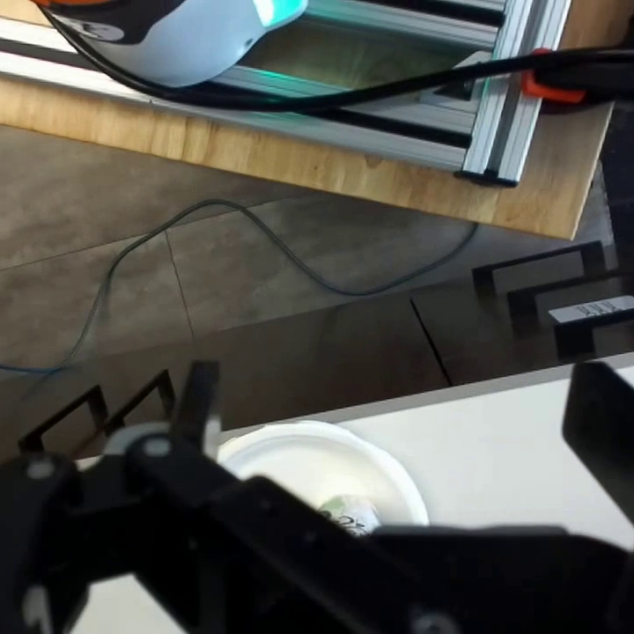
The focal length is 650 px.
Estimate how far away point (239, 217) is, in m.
1.415
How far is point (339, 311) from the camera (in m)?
1.295
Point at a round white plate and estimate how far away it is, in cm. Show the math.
Pixel: (312, 461)
Edge pixels: (251, 432), (428, 519)
Apparent span = sqrt((428 - 251)**2 + (519 - 432)**2) = 197 px
Physical span ~ 17.1 cm
Distance = focal length * physical span / apparent span = 650 * 17.1 / 197 = 56.4 cm
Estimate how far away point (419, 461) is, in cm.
57.2
